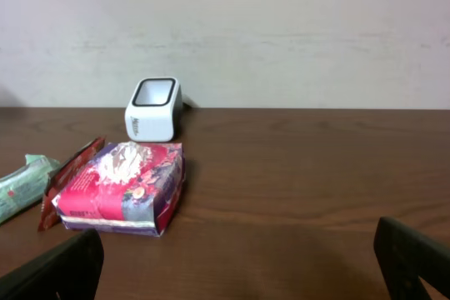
What is the projected distance from the fingertips to the teal packet at x=5, y=195 along the approach direction? [inches] Number only. Answer: 8.0
how far left or right do the fingers have to go to be in line with the teal packet at x=5, y=195
[inches] Number only. Use signs: + is right. Answer: -11.1
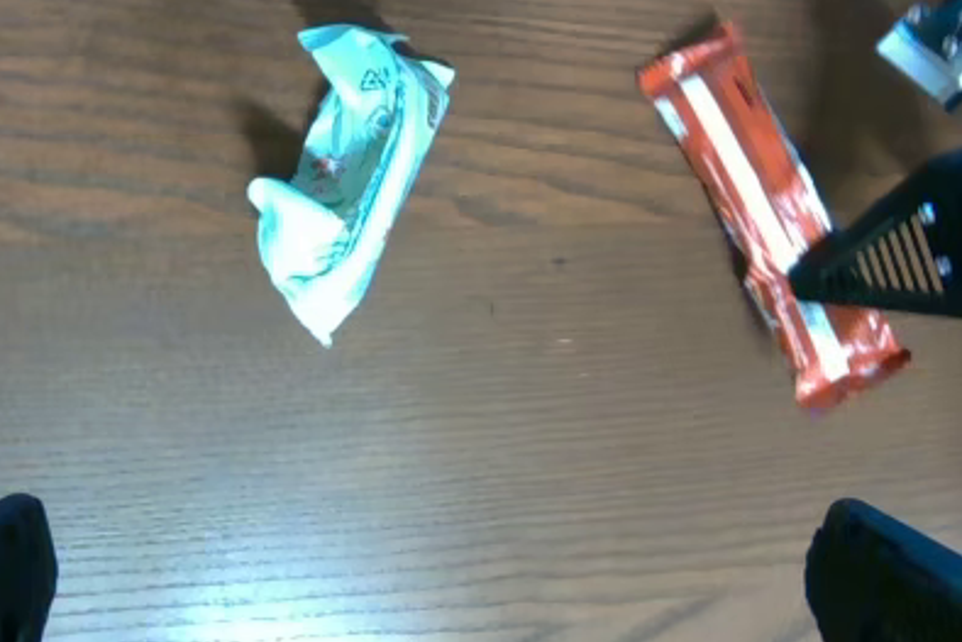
What is the projected distance from the fingertips to the packet at x=841, y=345 along the approach direction? [inches] Number only. Answer: 9.9
how far left or right do the fingers have to go to be in line with the packet at x=841, y=345
[inches] Number only. Positive means right. Answer: +7.8
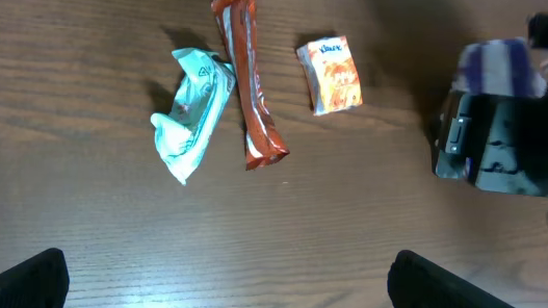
What is the projected distance from the fingertips to the packet at x=234, y=7 along the approach direction? [inches] Number only. Answer: 10.6
how far left or right do the fingers have to go to be in line with the packet at x=234, y=7
[inches] Number only. Positive means right. Answer: +0.3
